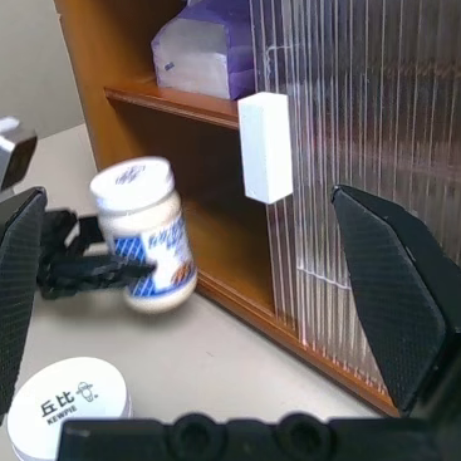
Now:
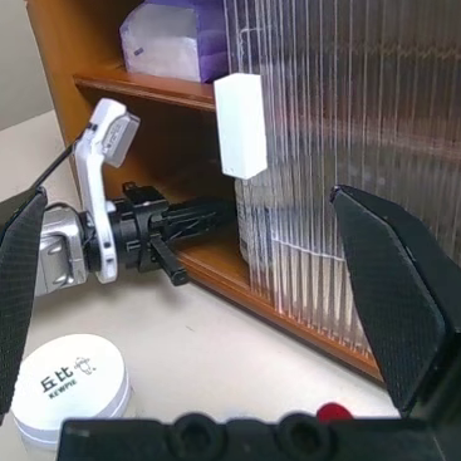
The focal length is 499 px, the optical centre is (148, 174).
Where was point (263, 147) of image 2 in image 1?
[288, 171]
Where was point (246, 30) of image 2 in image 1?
[273, 48]
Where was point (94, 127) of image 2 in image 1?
moved
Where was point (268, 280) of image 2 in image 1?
[292, 309]
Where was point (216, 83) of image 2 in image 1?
[240, 101]
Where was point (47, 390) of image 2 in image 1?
[46, 414]
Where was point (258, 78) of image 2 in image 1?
[284, 98]
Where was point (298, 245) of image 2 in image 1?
[323, 276]
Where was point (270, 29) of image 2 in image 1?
[298, 47]
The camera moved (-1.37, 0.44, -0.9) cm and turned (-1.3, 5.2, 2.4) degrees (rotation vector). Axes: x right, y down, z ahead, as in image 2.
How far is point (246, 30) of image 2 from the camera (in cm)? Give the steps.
In image 1: (273, 48)
Lens distortion: small
Without the rotation = (273, 48) rotated by (1.3, -5.2, -2.4) degrees = (221, 34)
Parallax in x = 221 - 246 = -25 px
Pixels from centre = 221 - 148 = 73 px
Depth = (focal length * move right - pixels from centre * move ahead) / parallax = (499 * (-1.37) - 73 * (-0.9)) / (-25) = (-683.63 - (-65.7)) / (-25) = -617.93 / (-25) = 24.7 cm
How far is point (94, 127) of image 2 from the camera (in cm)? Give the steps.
In image 1: it moved, so can't triangulate
Estimated depth ~ 35.1 cm
